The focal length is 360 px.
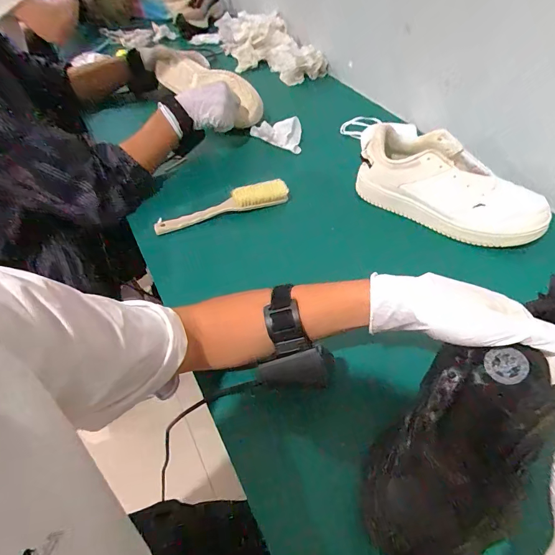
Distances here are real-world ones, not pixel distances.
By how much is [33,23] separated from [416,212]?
1.36 meters

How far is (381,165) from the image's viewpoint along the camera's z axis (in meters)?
0.54

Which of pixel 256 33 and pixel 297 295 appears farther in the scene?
pixel 256 33

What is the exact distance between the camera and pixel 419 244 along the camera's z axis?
581mm

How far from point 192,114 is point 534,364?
0.60 metres

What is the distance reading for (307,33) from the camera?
951 mm

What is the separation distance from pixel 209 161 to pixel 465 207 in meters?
0.47

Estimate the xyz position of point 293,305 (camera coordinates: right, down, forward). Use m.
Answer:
(0.016, 0.028, 0.355)

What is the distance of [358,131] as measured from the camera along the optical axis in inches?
28.45

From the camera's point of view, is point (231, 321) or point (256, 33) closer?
point (231, 321)

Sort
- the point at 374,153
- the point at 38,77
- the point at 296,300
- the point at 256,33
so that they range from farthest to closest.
the point at 256,33
the point at 38,77
the point at 374,153
the point at 296,300

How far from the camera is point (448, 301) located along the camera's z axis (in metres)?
0.31

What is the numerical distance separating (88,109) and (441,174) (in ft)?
2.65

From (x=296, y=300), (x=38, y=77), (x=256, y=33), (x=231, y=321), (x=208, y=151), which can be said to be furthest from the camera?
(x=256, y=33)

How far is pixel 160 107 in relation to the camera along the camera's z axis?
594mm

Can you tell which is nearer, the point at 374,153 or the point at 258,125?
the point at 374,153

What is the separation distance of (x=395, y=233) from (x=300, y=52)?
1.835 feet

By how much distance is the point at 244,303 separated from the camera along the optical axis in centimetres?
39.1

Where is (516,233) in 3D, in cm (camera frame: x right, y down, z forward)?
(33.6, -6.2, 49.9)

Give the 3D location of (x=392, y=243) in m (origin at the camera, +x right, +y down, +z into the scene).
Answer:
(0.198, -0.058, 0.610)

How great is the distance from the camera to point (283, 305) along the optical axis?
35.8 centimetres

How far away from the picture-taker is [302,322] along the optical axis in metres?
0.35

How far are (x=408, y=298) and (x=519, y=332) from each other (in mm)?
85
